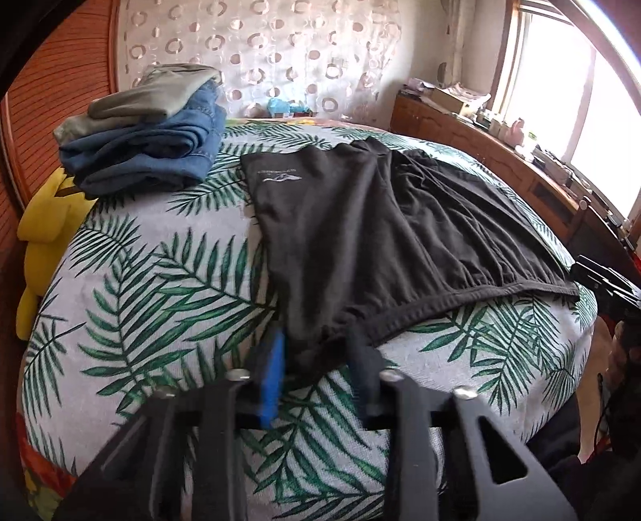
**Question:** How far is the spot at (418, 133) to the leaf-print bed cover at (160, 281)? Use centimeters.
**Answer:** approximately 208.4 cm

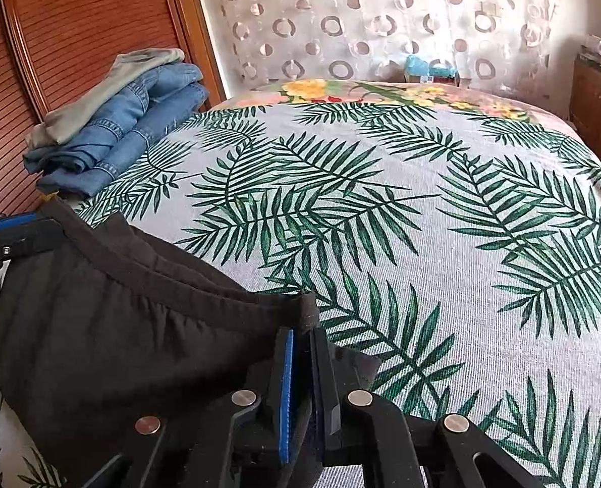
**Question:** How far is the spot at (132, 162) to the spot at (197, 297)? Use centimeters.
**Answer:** approximately 29.2 cm

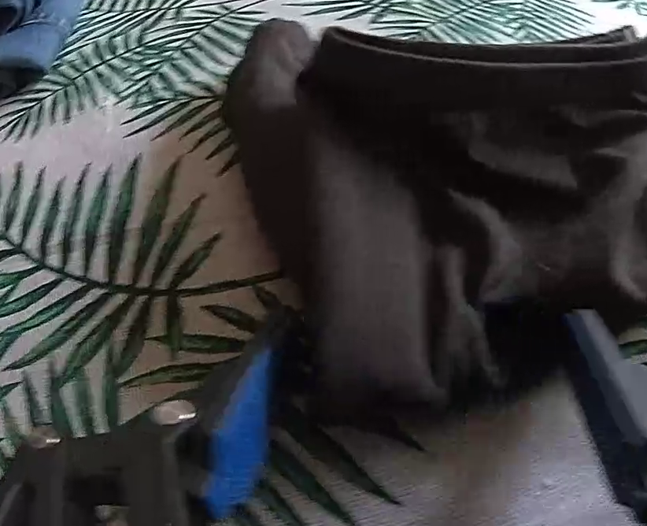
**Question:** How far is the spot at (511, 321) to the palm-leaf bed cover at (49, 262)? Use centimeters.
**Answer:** approximately 14.4 cm

